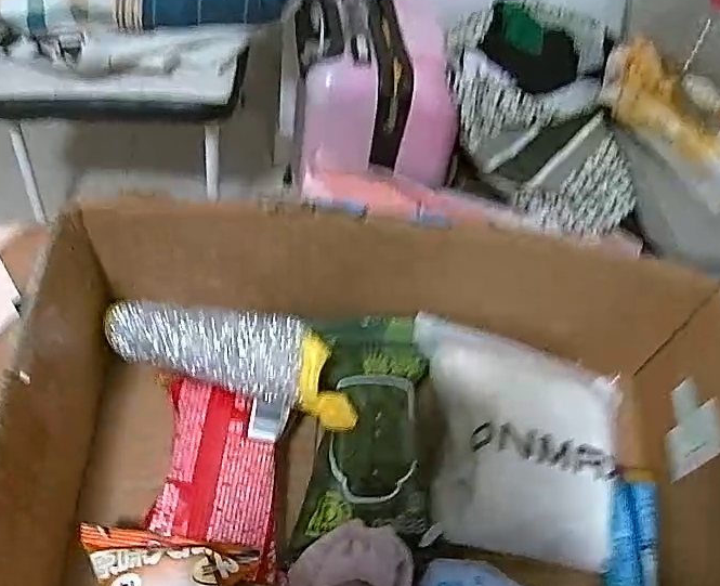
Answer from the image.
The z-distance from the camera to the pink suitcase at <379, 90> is 87.7 cm.
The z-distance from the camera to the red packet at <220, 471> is 27.9 cm.
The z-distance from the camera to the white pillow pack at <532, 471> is 27.7 cm.
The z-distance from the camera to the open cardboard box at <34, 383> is 24.1 cm.
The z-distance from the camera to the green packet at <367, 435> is 29.7 cm.
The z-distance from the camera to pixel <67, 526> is 27.3 cm.
